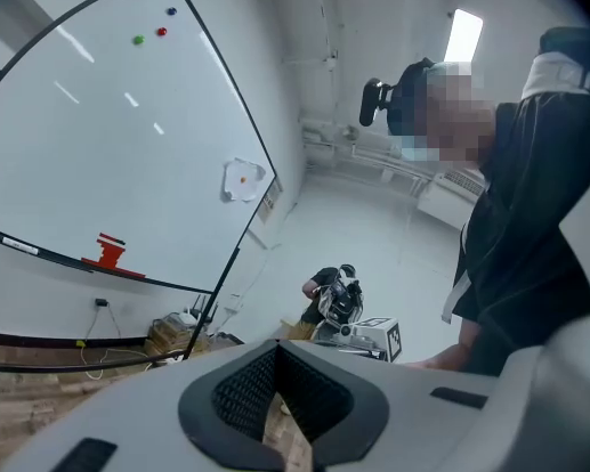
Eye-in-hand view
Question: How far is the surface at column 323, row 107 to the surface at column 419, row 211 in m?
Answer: 2.02

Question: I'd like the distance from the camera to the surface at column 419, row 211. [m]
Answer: 2.44

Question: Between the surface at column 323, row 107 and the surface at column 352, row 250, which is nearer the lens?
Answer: surface at column 323, row 107

